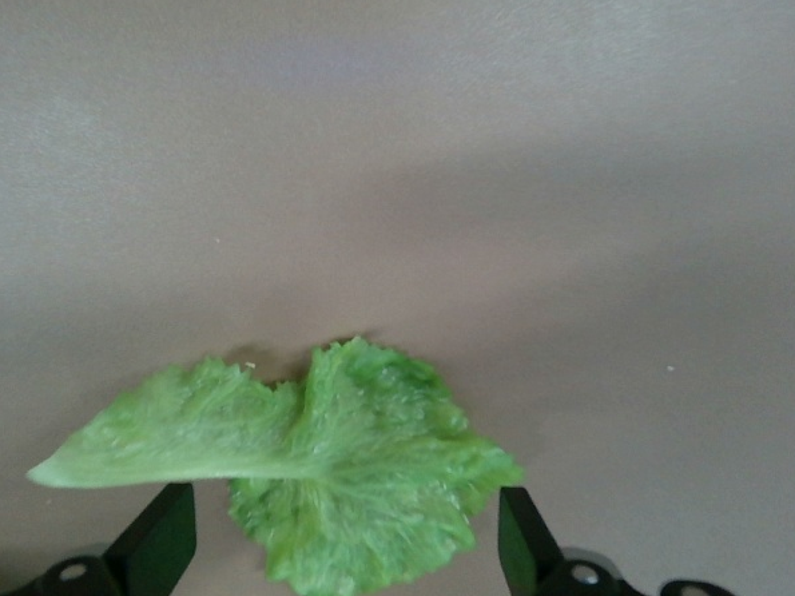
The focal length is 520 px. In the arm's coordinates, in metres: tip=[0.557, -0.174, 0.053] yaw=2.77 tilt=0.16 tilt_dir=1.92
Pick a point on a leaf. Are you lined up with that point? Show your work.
Leaf: at (328, 468)
Spot straight below the gripper: (346, 445)
Offset right in the image ≈ -0.008 m
Offset up in the image ≈ -0.008 m
Image right, in the arm's axes = (cos(yaw), sin(yaw)) = (cos(2.77), sin(2.77)) = (-0.932, 0.363)
Image up, in the arm's axes = (-sin(yaw), cos(yaw)) = (-0.363, -0.932)
Move = offset right * image right + offset up * image up = -0.008 * (-0.932, 0.363) + (-0.008) * (-0.363, -0.932) = (0.010, 0.005) m
Goal = tip + move = (0.557, -0.174) + (0.010, 0.005) = (0.567, -0.169) m
Distance to move = sqrt(0.010^2 + 0.005^2) = 0.011 m
Lined up (within 0.02 m)? 0.011 < 0.02, so yes
